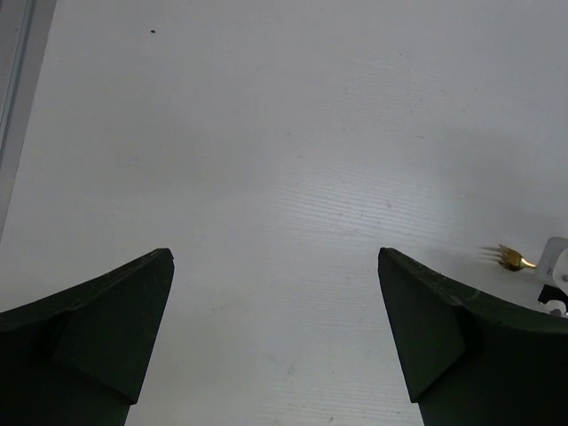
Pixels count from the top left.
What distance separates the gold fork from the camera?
39.5 centimetres
